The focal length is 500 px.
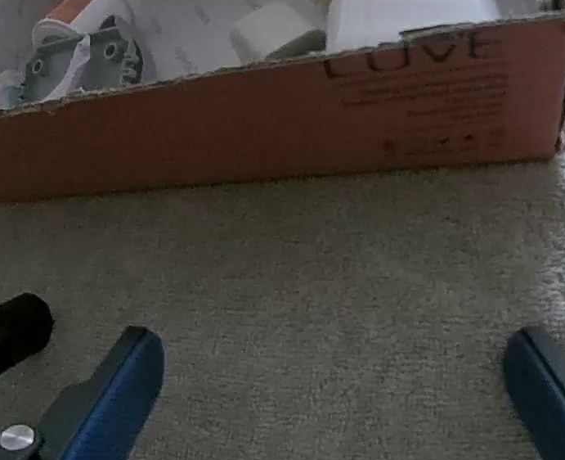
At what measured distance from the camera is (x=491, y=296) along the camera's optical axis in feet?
0.393

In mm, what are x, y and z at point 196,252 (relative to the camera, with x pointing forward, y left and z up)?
(155, 27, -7)

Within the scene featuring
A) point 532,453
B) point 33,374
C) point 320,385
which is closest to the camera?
point 532,453

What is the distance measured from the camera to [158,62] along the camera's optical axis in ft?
0.704

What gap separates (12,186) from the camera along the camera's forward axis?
184 millimetres

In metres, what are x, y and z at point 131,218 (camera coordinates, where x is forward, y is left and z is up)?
(0.170, 0.053, 0.004)

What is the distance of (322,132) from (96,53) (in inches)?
4.38

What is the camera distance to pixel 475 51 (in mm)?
106

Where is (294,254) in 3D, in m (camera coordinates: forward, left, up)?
(0.145, -0.003, -0.007)

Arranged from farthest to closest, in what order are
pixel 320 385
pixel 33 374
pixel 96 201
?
1. pixel 96 201
2. pixel 33 374
3. pixel 320 385

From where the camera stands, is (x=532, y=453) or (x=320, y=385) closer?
(x=532, y=453)

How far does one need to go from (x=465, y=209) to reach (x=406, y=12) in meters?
0.061

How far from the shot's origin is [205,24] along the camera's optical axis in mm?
220

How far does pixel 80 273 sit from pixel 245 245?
6.2cm

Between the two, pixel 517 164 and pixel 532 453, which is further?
pixel 517 164

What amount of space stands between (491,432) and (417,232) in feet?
0.193

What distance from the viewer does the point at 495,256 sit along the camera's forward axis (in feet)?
0.411

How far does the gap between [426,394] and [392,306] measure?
0.025 m

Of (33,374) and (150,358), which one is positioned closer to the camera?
(150,358)

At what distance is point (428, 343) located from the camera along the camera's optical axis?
119 mm

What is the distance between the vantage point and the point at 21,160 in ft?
0.542

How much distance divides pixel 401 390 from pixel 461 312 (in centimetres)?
2.5

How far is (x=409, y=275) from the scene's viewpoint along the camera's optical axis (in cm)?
13.0
